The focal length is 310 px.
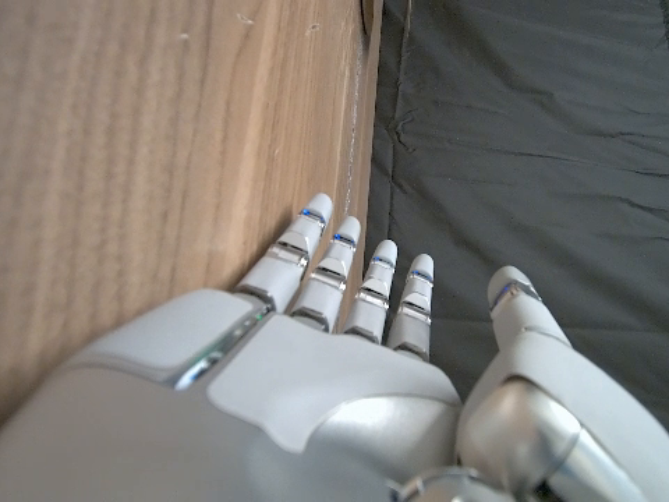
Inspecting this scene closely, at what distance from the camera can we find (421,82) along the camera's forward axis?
0.742m

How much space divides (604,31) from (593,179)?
0.411 meters

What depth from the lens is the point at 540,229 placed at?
24.33 inches

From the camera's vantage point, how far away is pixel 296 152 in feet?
0.651

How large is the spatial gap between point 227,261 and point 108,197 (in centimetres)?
5.2

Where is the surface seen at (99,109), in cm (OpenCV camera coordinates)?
(-4.9, -2.8, 7.6)

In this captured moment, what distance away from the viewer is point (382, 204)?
671 millimetres

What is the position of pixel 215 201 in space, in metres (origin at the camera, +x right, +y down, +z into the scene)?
(-0.041, -0.016, 0.119)

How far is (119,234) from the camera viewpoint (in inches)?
3.24

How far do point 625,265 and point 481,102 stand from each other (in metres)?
0.472

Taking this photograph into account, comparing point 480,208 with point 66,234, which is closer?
point 66,234

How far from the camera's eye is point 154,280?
0.093m

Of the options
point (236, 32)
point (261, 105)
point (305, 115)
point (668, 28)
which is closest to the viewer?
point (236, 32)

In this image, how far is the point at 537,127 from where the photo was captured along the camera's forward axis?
0.682 meters

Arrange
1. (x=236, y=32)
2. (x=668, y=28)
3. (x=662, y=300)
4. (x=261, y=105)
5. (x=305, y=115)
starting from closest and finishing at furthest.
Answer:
(x=236, y=32)
(x=261, y=105)
(x=305, y=115)
(x=662, y=300)
(x=668, y=28)

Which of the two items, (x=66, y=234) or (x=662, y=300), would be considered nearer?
(x=66, y=234)

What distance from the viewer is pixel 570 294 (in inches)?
22.65

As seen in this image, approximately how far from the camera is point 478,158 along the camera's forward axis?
675 millimetres

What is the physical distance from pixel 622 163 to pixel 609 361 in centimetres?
43.3

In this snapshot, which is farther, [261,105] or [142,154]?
[261,105]

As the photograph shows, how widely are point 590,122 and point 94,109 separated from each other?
940mm

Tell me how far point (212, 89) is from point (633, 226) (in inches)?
33.87

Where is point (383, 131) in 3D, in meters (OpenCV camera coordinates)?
(0.120, -0.255, 0.718)
